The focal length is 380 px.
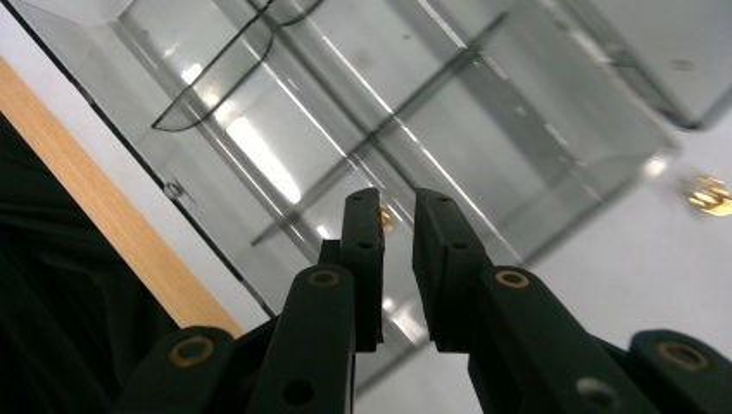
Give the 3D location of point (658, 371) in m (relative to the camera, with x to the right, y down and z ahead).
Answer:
(0.040, 0.022, 0.050)

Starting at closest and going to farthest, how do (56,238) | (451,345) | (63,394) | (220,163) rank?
(451,345)
(220,163)
(63,394)
(56,238)

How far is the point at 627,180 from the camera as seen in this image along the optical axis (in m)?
0.142

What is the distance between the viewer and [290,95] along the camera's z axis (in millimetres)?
155

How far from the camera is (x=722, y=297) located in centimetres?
14.1

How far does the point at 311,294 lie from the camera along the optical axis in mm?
65

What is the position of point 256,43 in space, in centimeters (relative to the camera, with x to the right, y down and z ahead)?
(-4.5, -6.7, 15.4)

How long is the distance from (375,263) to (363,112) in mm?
92

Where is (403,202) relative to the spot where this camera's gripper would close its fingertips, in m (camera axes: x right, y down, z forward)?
(0.007, -0.008, 0.041)

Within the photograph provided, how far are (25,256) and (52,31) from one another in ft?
0.485

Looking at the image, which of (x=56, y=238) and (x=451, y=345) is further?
(x=56, y=238)

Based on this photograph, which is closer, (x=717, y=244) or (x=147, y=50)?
(x=717, y=244)

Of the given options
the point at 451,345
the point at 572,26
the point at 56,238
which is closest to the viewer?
the point at 451,345

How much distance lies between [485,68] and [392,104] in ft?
0.125

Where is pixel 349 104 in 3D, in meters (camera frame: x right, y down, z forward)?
(-0.006, -0.042, 0.152)

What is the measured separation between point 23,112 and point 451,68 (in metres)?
0.222

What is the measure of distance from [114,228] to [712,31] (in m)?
0.273

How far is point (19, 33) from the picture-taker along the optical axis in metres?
0.172

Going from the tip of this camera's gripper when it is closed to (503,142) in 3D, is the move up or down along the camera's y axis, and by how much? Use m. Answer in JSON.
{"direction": "up", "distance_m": 0.032}

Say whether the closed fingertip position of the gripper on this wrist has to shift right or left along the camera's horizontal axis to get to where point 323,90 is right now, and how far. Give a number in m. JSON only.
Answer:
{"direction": "left", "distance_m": 0.026}

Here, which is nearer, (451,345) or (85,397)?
(451,345)

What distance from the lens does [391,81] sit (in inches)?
5.87

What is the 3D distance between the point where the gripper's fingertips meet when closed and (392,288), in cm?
5.4

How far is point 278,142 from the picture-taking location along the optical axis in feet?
0.518

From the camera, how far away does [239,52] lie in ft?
0.509

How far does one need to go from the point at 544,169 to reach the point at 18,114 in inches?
10.34

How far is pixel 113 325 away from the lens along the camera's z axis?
0.757 ft
